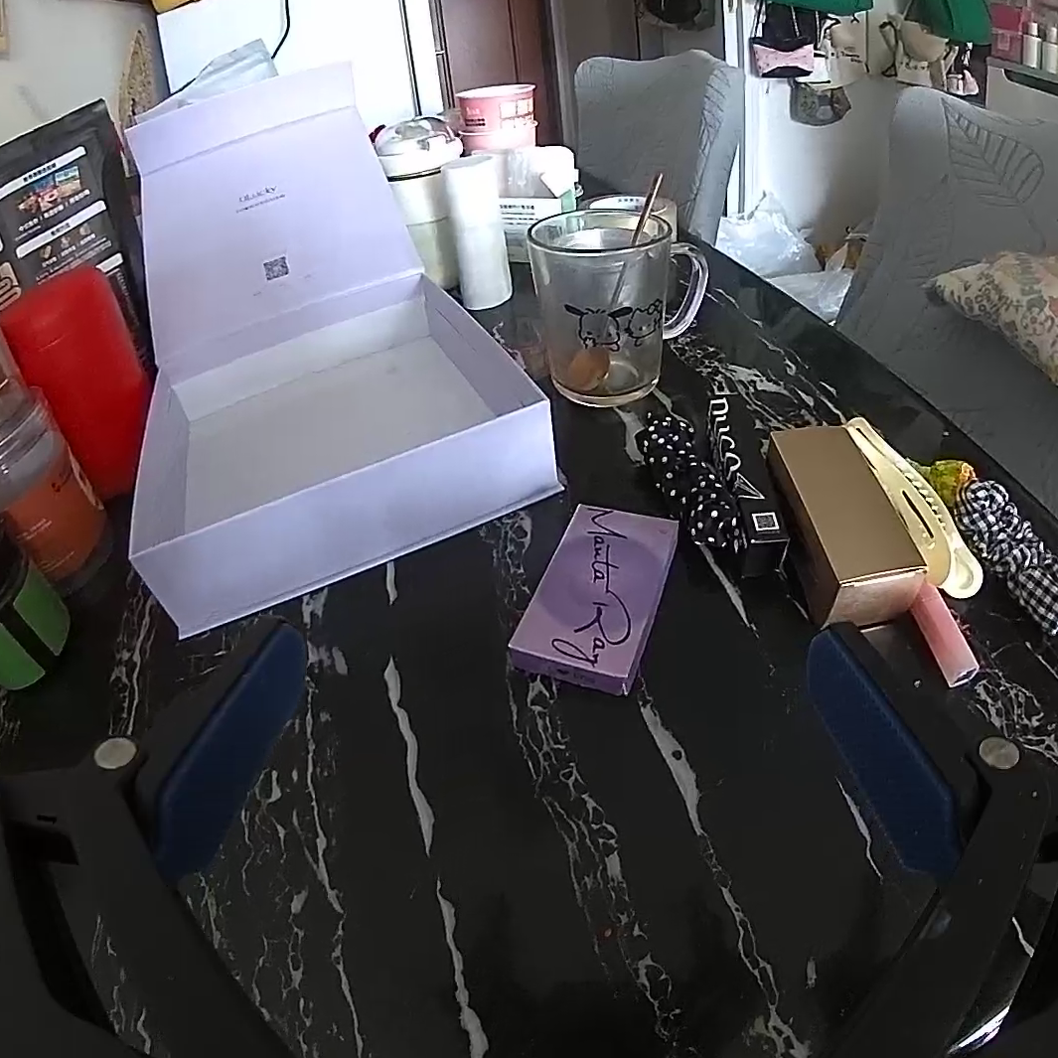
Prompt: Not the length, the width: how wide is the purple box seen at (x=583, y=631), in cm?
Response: 5.1 centimeters

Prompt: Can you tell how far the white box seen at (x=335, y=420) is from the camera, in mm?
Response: 401 millimeters

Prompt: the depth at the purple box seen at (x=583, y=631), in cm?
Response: 24.0 centimeters

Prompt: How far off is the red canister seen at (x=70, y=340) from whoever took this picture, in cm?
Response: 29.6 centimeters

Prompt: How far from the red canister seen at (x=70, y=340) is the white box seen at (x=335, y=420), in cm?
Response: 19.6 centimeters

